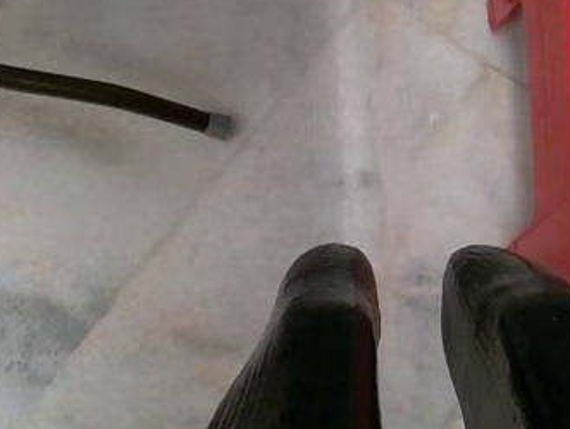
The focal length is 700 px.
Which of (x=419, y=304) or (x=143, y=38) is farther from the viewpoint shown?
(x=143, y=38)

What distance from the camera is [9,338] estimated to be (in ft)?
2.270

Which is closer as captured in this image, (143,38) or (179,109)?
(179,109)

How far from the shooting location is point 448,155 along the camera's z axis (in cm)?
69.5

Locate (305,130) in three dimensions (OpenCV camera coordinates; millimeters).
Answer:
(22, -86, 715)

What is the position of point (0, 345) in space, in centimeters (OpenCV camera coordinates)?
(-27.8, 12.9, 69.1)

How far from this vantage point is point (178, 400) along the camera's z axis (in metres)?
0.663

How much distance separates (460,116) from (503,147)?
0.053 m

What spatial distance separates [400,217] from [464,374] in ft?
1.989

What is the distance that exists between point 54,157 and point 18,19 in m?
0.172

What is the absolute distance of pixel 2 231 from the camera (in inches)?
28.30

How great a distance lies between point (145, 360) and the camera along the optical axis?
2.213 ft

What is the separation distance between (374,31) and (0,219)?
433mm

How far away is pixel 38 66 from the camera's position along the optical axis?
0.760m

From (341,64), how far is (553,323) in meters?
0.680

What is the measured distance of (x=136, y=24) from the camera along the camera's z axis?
0.762 metres

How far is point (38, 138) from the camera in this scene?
2.424 feet

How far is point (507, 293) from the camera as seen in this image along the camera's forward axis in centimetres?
7.7

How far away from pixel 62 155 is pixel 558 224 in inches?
19.31

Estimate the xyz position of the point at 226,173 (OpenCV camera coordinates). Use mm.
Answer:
(-58, -42, 712)
